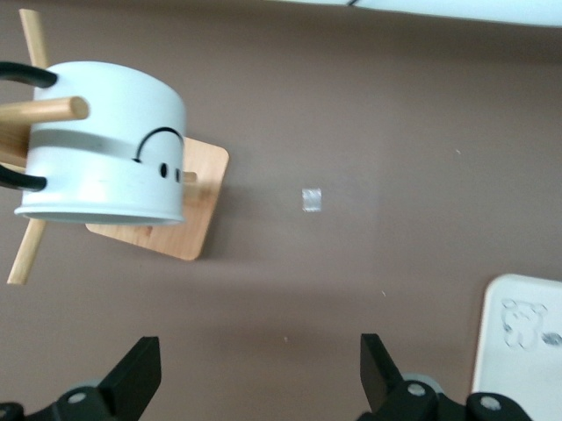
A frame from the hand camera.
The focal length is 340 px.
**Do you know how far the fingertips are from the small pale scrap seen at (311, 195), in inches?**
12.8

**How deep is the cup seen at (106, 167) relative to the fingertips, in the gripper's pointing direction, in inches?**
1.1

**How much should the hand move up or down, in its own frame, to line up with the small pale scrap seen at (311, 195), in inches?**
up: 2.4

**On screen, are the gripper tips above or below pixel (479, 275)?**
below

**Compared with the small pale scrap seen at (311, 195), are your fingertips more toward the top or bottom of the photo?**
bottom

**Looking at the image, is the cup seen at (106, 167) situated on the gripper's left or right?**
left

